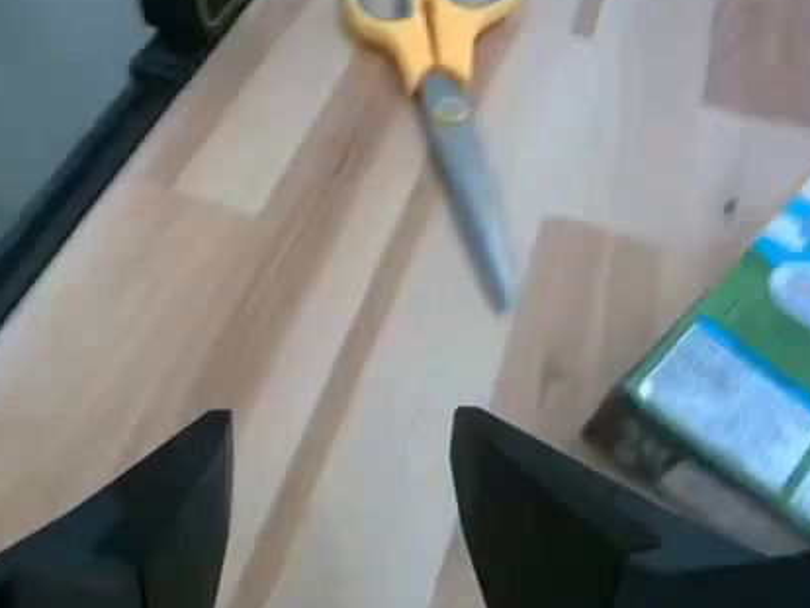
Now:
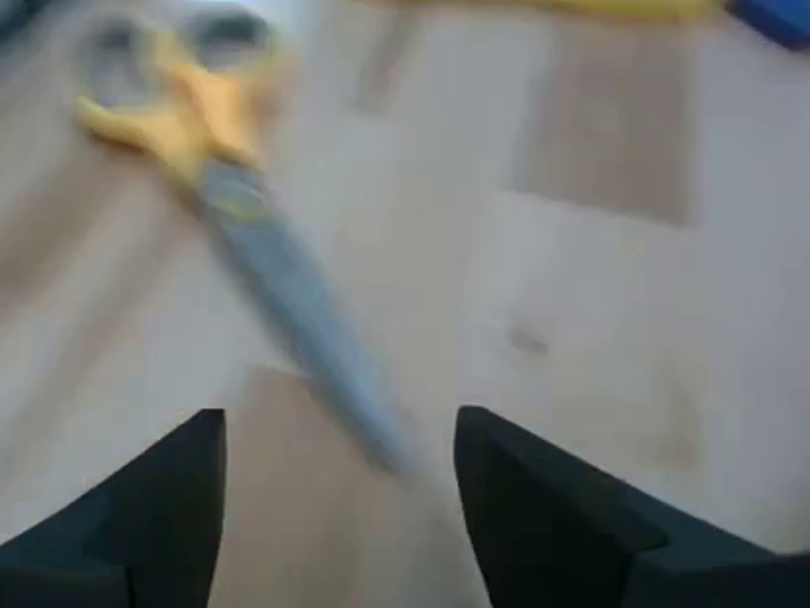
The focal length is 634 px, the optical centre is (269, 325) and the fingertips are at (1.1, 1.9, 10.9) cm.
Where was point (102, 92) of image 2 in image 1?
out of view
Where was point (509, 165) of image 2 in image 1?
[696, 87]
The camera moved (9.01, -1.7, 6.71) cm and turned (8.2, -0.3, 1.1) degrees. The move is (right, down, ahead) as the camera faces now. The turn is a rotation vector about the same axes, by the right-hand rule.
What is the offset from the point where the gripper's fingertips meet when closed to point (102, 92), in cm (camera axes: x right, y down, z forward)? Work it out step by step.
Match in image 1: out of view, so can't triangulate
Depth by eye ≈ 22.5 cm
Right of the camera = (x - centre x) × depth / focal length = (102 - 269) × 22.5 / 634 = -5.9 cm
Down from the camera = (y - centre y) × depth / focal length = (92 - 325) × 22.5 / 634 = -8.3 cm
From the fingertips = (right, down, depth) - fingertips = (-5.9, -8.3, 22.5) - (1.1, 1.9, 10.9) = (-7.0, -10.2, 11.6) cm
Would the fingertips close on that exact spot? no
